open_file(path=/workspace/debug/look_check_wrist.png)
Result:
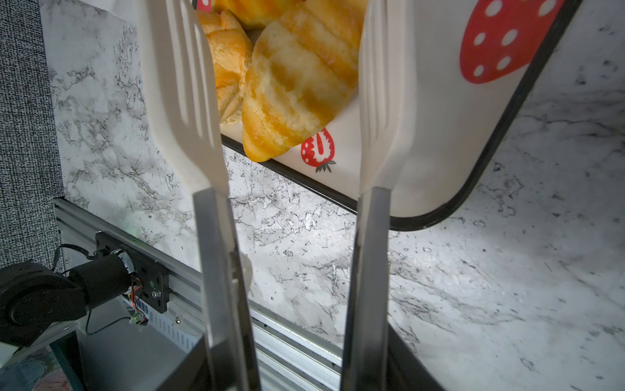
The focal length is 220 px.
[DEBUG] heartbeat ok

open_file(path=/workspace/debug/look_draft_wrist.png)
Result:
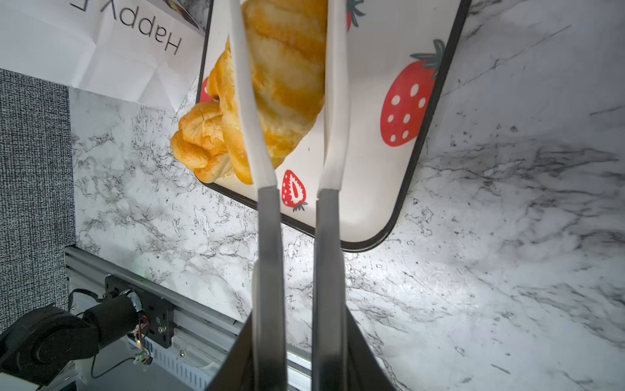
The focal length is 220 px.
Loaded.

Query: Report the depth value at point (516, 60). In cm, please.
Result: Estimated at 15.9 cm.
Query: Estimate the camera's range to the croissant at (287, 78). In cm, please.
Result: I'd estimate 10.1 cm.
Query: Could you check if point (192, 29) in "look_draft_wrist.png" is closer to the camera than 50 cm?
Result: yes
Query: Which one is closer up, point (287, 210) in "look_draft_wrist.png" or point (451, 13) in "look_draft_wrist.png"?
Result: The closer one is point (451, 13) in "look_draft_wrist.png".
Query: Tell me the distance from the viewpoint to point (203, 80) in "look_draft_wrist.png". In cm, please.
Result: It's 27.9 cm away.
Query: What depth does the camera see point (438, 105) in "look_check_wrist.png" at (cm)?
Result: Close to 14.3 cm.
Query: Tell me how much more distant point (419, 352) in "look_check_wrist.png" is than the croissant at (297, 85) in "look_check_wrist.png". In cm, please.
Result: 4.7 cm.
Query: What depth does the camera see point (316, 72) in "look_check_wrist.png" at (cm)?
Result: 12.6 cm, roughly.
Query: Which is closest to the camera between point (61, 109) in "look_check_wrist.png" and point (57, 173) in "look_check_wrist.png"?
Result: Point (61, 109) in "look_check_wrist.png" is closest.
